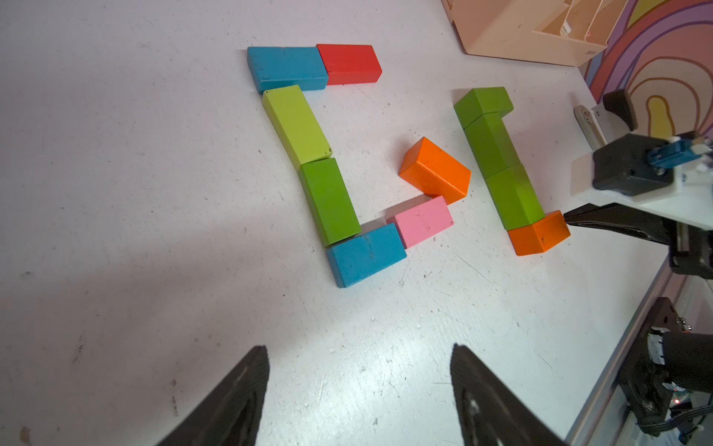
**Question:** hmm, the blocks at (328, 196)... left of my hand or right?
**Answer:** The answer is left.

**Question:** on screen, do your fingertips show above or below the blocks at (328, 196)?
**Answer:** The fingertips appear below the blocks at (328, 196) in the picture.

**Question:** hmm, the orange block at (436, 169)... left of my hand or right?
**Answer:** The answer is right.

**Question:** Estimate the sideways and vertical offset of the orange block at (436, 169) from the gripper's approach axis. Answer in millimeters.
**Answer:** Move the gripper 71 millimeters right and 25 millimeters up.

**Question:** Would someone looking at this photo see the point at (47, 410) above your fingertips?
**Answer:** No.

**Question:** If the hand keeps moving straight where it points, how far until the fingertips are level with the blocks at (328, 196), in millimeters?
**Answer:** Estimated 114 millimeters.

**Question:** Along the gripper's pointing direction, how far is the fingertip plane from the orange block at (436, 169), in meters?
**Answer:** Around 0.155 meters forward.

